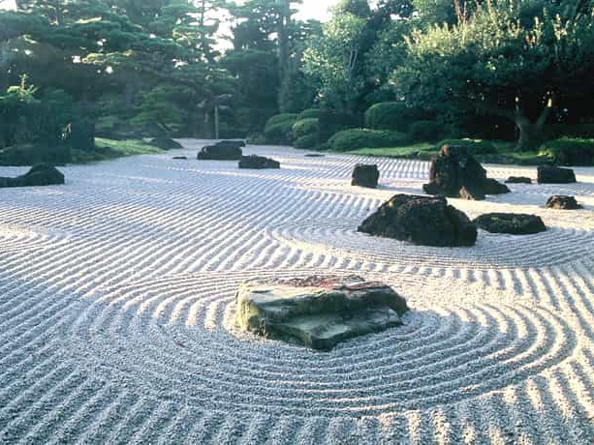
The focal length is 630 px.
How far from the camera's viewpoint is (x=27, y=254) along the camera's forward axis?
6.34 m

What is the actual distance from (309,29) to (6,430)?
40.4 meters

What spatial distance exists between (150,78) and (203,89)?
3.03 metres

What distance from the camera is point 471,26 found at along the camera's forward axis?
21.9m

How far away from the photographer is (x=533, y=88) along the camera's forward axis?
68.9 feet

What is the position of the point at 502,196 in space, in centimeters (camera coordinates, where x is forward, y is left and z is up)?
(1172, -383, 48)

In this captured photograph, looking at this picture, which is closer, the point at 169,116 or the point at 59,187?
the point at 59,187

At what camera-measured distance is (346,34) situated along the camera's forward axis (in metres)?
32.1

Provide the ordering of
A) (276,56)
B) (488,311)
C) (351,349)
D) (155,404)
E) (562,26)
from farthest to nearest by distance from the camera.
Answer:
(276,56)
(562,26)
(488,311)
(351,349)
(155,404)

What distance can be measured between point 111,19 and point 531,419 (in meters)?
30.1

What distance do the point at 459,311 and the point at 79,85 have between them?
32.4 metres

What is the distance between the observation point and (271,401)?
10.3 ft

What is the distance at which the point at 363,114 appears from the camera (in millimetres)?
31299

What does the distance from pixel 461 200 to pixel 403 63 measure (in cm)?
1747

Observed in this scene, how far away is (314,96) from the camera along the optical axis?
1416 inches

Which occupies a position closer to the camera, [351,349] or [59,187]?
[351,349]

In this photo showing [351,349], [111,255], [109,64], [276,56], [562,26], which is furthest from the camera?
[276,56]

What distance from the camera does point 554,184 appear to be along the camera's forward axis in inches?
538

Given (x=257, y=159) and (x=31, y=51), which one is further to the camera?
(x=31, y=51)

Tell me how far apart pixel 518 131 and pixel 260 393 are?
79.1ft

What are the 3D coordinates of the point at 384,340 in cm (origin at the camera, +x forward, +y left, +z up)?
(392, -54, -73)

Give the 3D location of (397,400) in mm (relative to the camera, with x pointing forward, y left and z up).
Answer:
(3106, -497, -882)

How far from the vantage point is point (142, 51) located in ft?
101
